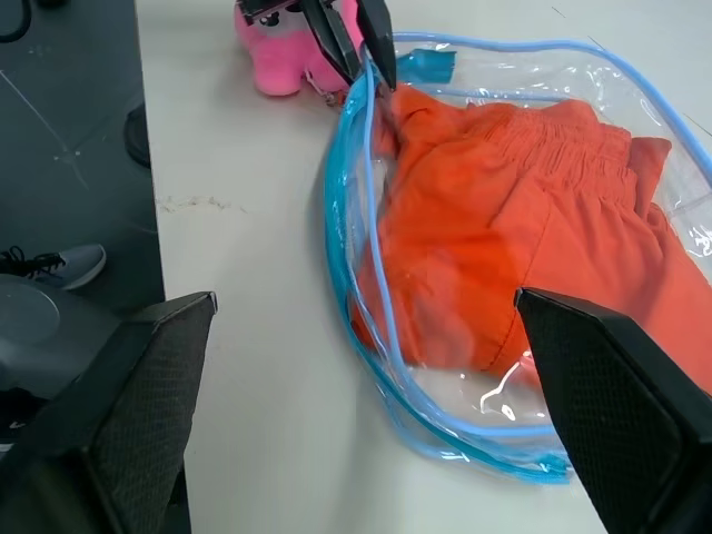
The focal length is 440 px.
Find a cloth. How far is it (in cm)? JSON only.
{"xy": [501, 233], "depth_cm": 21.7}
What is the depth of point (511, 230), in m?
0.218
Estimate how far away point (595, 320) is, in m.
0.074
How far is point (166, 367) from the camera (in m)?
0.075
